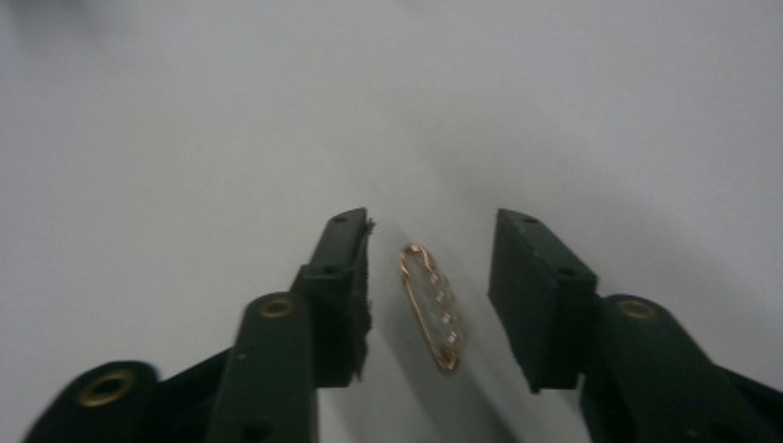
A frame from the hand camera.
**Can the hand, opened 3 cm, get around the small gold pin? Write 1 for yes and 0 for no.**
1

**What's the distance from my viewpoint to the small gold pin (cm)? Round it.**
From where the picture was taken, the small gold pin is about 12 cm away.

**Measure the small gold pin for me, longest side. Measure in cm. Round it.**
The length of the small gold pin is about 4 cm.

